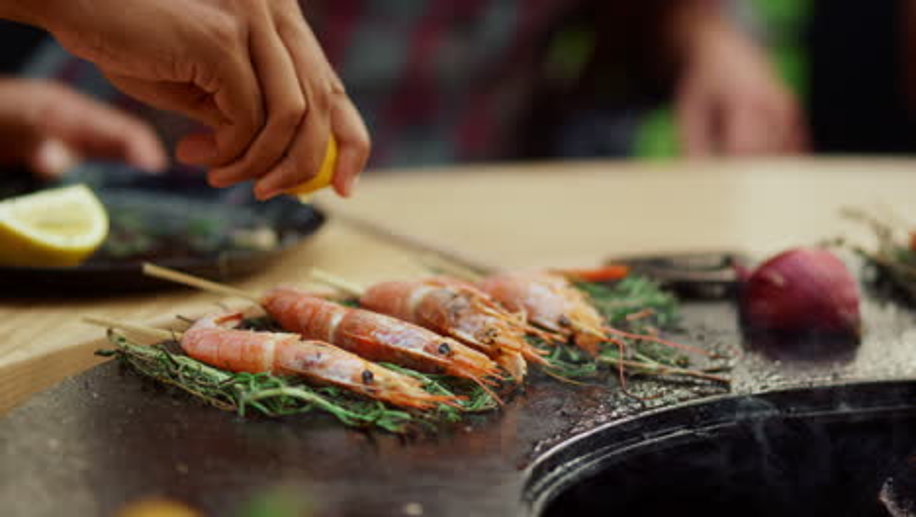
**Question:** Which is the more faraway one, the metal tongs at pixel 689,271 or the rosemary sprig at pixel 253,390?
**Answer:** The metal tongs

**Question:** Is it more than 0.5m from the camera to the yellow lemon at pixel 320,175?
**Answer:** Yes

